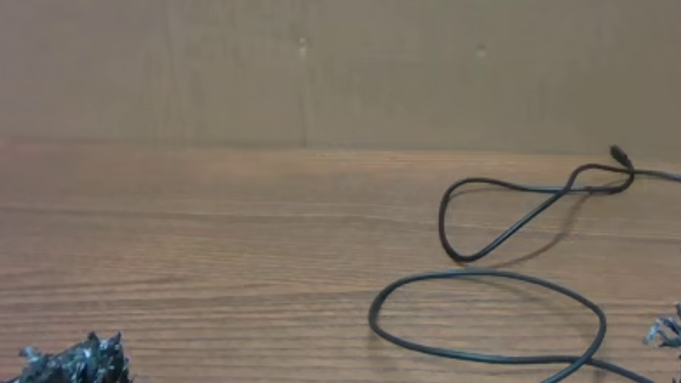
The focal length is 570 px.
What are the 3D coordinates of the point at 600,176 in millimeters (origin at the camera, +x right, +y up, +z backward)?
(262, 15, -544)

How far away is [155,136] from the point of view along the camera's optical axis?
700 millimetres

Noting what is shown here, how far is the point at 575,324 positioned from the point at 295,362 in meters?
0.18

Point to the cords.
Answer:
(552, 201)

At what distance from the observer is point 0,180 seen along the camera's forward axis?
2.077 feet

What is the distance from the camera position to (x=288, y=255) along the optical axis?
466mm

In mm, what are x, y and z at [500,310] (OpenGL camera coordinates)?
(111, -82, -382)

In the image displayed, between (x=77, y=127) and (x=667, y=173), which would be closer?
(x=667, y=173)

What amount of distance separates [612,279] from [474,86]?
0.27 metres

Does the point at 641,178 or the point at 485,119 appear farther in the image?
the point at 485,119

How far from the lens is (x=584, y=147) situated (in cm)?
59.5

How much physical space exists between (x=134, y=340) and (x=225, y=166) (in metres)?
0.27

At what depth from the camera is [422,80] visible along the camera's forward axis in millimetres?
601

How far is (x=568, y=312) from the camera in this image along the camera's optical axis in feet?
1.23

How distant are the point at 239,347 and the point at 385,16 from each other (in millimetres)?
365

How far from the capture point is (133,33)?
647 mm

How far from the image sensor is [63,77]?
690 mm
